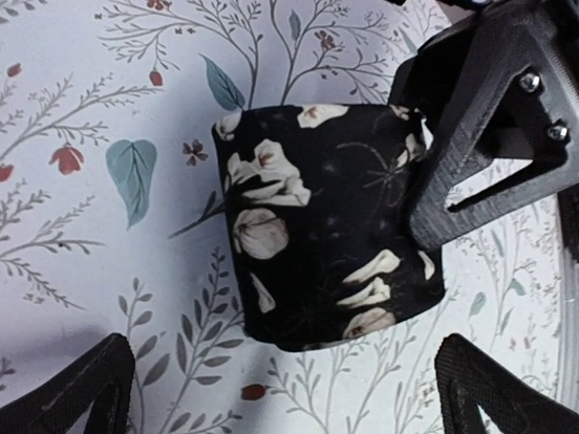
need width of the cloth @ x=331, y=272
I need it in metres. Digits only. 0.052
